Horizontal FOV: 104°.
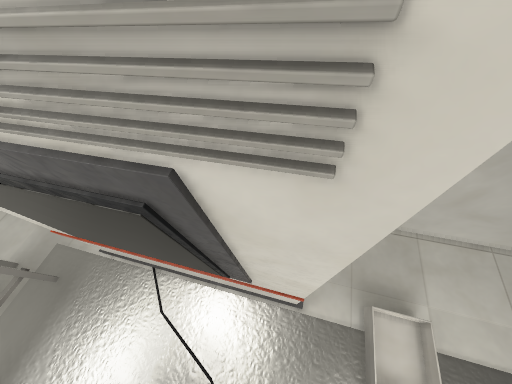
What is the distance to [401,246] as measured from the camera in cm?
191.4

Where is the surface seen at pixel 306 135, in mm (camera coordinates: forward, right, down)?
(168, 43, -48)

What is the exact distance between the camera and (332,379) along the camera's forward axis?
1.457 m

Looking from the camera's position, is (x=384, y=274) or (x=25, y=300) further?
(x=25, y=300)

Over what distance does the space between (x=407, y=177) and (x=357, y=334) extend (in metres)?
1.928

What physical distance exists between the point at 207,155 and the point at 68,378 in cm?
253.8

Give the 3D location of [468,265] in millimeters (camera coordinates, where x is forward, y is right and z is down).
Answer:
(1775, 1892, 654)

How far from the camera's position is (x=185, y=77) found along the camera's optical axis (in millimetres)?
138

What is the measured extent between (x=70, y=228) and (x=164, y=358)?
1.395m

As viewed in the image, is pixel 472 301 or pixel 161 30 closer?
pixel 161 30

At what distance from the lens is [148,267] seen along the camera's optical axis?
203.7 centimetres

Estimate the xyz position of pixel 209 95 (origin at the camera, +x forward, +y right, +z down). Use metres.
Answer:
(0.159, -0.037, -0.077)

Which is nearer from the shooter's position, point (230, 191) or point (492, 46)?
point (492, 46)

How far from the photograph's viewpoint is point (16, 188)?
1.563 ft

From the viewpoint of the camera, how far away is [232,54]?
0.129m

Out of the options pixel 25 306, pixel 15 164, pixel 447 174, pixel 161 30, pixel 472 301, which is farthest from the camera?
pixel 25 306

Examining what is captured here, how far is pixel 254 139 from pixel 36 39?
0.611 ft

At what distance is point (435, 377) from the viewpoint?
1.322m

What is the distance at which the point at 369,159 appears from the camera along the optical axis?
0.173m

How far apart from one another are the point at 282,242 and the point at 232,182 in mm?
213

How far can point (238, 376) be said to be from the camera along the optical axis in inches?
59.62

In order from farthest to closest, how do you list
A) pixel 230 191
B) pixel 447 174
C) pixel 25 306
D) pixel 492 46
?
1. pixel 25 306
2. pixel 230 191
3. pixel 447 174
4. pixel 492 46

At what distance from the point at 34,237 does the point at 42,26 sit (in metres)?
3.389
